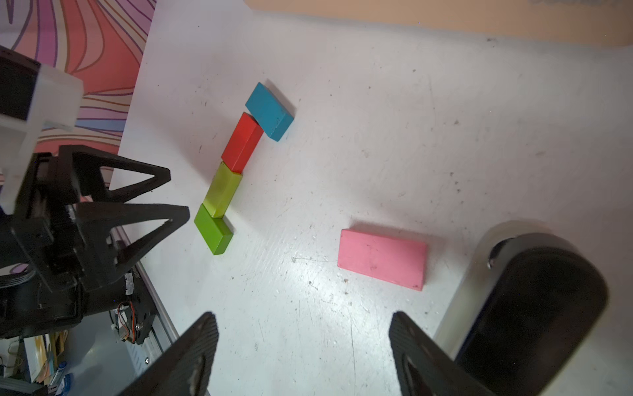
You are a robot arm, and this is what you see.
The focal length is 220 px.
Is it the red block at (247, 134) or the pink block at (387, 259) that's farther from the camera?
red block
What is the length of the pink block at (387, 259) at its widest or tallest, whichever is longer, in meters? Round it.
0.06
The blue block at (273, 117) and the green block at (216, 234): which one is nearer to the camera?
blue block
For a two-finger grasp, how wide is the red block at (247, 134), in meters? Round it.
0.03
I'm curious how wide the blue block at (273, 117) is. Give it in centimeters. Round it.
3
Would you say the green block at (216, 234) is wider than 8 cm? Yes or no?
No
